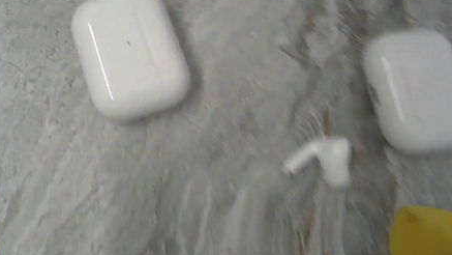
Operator: Quick check: fingertips to the white earbud, along the approach axis, how far in mm? A rough figure will do.
Robot: 76 mm from the fingertips.
Operator: How much lateral travel brings the tool tip in line with the white earbud in mm? A rough figure will do.
Robot: 63 mm right, roughly.
